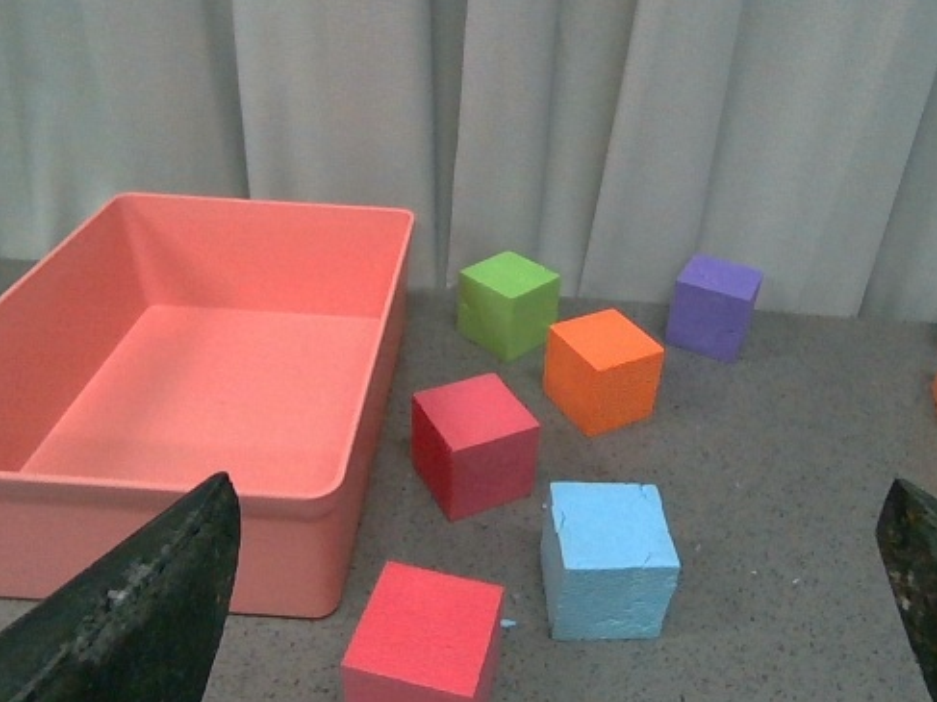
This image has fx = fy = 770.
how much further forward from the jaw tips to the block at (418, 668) 14.1cm
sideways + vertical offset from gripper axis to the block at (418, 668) left by 3.8cm; down by 21.1cm
